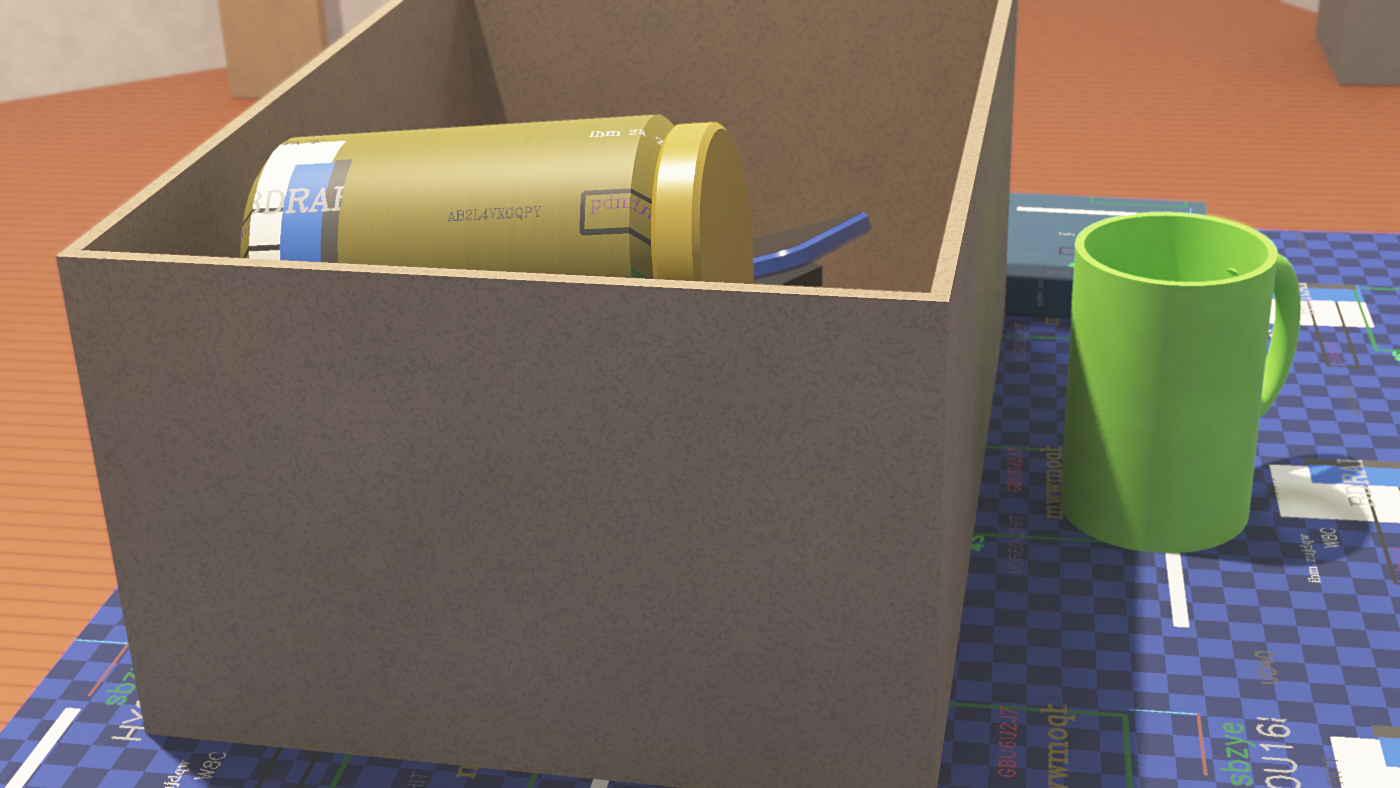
the spot at (150, 490) z distance from camera = 59.6 cm
the mug at (1171, 377) distance to camera = 69.4 cm
the spot at (917, 299) z-depth = 51.9 cm
camera range to the spot at (1305, 105) = 341.5 cm
the spot at (759, 429)-the spot at (1316, 689) closer to camera = The spot at (759, 429)
camera range to the spot at (826, 786) = 59.5 cm
the spot at (255, 709) distance from viewpoint = 62.6 cm
